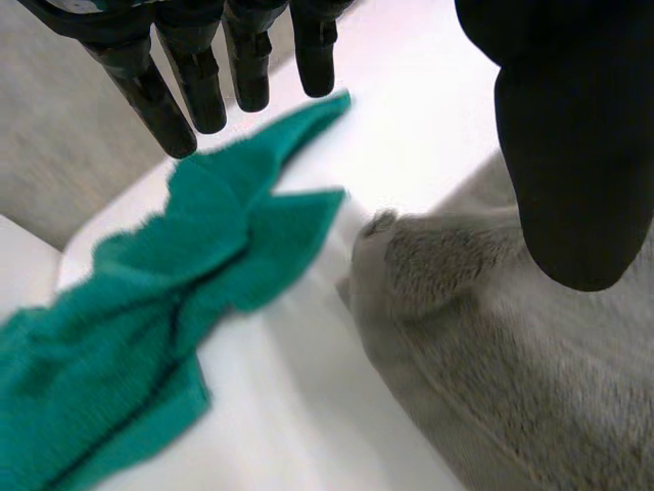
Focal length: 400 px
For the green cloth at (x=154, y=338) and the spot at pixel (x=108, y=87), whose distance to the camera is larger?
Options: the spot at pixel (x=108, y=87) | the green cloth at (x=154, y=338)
the spot at pixel (x=108, y=87)

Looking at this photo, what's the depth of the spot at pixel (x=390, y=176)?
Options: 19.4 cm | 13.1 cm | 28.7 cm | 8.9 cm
28.7 cm

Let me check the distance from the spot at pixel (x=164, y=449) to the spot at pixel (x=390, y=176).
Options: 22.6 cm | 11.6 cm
22.6 cm

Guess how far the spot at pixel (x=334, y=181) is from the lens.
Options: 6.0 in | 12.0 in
12.0 in

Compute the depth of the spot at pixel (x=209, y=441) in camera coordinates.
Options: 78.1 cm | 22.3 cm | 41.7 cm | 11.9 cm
22.3 cm

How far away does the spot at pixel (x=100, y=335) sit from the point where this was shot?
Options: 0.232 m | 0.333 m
0.232 m

